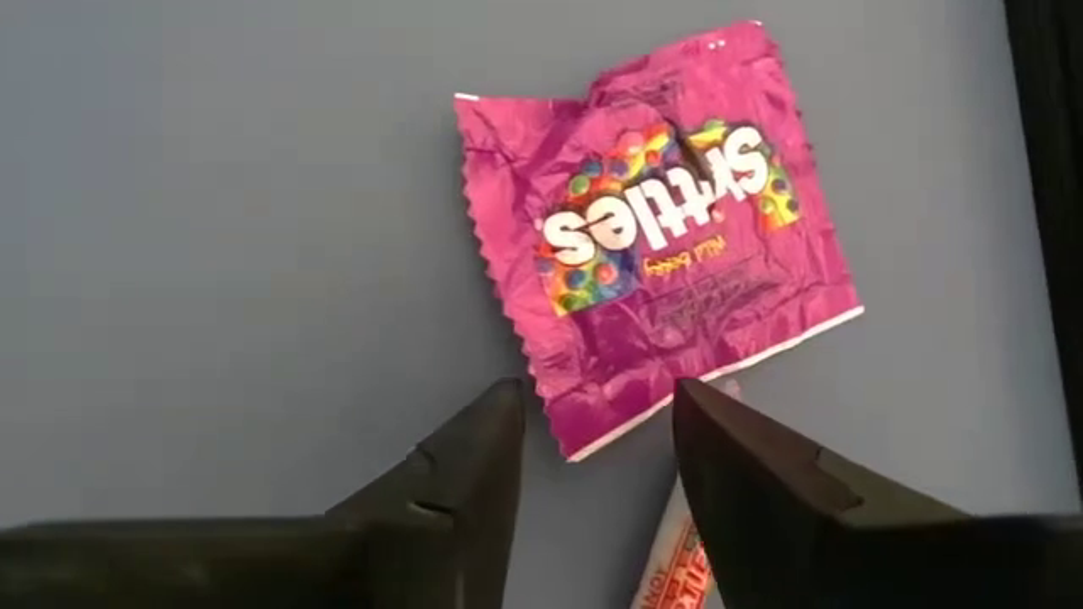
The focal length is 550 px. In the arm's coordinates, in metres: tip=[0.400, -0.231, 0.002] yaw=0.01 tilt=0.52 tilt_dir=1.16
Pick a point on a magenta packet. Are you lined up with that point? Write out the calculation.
Magenta packet: at (669, 220)
Going straight down, the gripper lands at: (597, 399)
Offset right in the picture ≈ 0.013 m
Offset up in the picture ≈ 0.036 m
Picture right, in the arm's axes = (cos(yaw), sin(yaw)) = (cos(0.01), sin(0.01)) = (1.000, 0.010)
Picture up, in the arm's axes = (-sin(yaw), cos(yaw)) = (-0.010, 1.000)
Move = offset right × picture right + offset up × picture up = 0.013 × (1.000, 0.010) + 0.036 × (-0.010, 1.000) = (0.013, 0.036) m
New position = tip + move = (0.400, -0.231) + (0.013, 0.036) = (0.413, -0.195) m
Distance to move = √(0.013² + 0.036²) = 0.038 m
Lined up (within 0.02 m)? 0.038 ≥ 0.02, so no
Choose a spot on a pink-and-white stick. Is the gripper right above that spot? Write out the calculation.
Pink-and-white stick: at (677, 567)
Going straight down, the gripper lands at: (597, 399)
Offset right in the picture ≈ 0.016 m
Offset up in the picture ≈ -0.033 m
Picture right, in the arm's axes = (cos(yaw), sin(yaw)) = (cos(0.01), sin(0.01)) = (1.000, 0.010)
Picture up, in the arm's axes = (-sin(yaw), cos(yaw)) = (-0.010, 1.000)
Move = offset right × picture right + offset up × picture up = 0.016 × (1.000, 0.010) + (-0.033) × (-0.010, 1.000) = (0.016, -0.033) m
New position = tip + move = (0.400, -0.231) + (0.016, -0.033) = (0.416, -0.264) m
Distance to move = √(0.016² + (-0.033)²) = 0.037 m
Lined up (within 0.02 m)? 0.037 ≥ 0.02, so no
